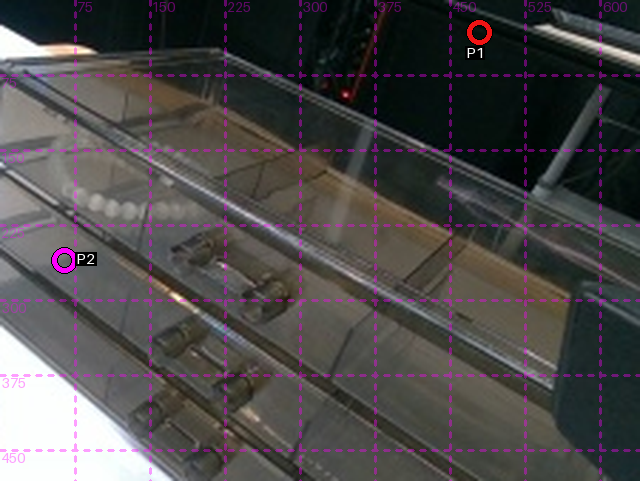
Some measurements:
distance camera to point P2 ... 21.0 cm
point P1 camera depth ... 111.8 cm
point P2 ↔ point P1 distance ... 103.9 cm
